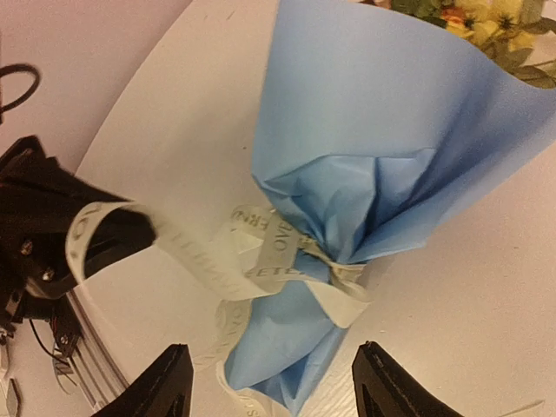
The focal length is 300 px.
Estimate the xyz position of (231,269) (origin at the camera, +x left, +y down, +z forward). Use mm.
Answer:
(20, 31, 147)

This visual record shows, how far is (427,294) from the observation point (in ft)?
0.679

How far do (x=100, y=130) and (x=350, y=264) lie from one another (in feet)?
1.673

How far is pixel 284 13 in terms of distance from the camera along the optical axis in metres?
0.147

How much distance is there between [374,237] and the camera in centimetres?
18.1

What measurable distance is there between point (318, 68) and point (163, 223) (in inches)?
4.41

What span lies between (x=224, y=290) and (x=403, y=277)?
14.7 centimetres

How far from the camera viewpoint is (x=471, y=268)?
0.196 m

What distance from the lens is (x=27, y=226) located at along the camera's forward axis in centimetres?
9.8

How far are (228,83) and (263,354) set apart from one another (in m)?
0.316

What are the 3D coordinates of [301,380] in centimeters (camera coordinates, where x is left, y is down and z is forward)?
(-2.2, 13.0, 20.2)

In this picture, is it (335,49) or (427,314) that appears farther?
(427,314)

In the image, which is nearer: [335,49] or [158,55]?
[335,49]

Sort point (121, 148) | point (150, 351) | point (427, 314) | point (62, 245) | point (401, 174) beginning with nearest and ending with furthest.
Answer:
point (62, 245) < point (401, 174) < point (427, 314) < point (150, 351) < point (121, 148)

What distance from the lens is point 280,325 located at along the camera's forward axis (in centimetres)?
18.5

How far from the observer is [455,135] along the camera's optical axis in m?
0.155

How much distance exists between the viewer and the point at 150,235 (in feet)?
0.410
